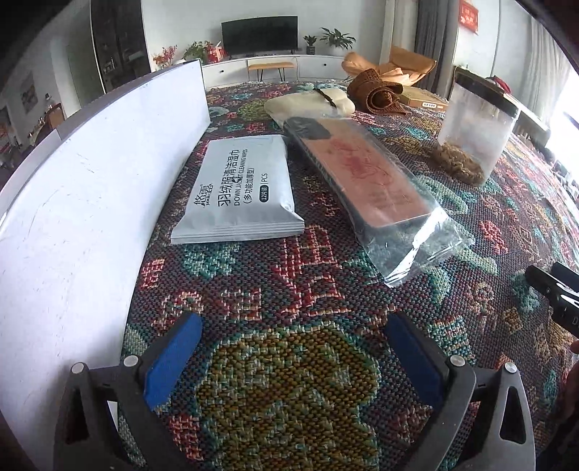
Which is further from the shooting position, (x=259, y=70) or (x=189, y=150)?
(x=259, y=70)

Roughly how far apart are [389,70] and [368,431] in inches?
81.96

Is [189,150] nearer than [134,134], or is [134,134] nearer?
[134,134]

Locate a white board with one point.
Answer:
(91, 188)

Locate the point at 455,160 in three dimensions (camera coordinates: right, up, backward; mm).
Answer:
(192, 105, -195)

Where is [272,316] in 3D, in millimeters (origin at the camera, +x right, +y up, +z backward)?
(-11, -36, -115)

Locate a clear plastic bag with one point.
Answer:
(366, 181)

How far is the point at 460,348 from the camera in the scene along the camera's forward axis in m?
0.097

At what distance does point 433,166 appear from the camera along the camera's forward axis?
20.8 centimetres

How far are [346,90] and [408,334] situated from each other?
47.2cm

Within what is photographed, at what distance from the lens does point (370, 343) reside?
106 mm

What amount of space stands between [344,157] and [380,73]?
1945 mm

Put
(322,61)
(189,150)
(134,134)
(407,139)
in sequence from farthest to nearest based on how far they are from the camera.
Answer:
(322,61), (407,139), (189,150), (134,134)

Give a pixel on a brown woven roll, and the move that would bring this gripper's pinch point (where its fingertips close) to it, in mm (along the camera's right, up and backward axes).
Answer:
[376, 91], offset (132, 281, -135)

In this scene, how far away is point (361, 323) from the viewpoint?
4.42 inches

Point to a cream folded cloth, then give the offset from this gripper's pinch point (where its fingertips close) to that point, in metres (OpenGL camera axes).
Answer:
(308, 103), offset (0.019, 0.215, -0.103)

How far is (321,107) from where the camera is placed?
0.780 ft

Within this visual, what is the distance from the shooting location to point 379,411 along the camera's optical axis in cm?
8.3

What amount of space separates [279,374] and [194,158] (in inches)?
8.55

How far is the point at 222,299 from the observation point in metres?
0.121

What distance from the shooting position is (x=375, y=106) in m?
0.290
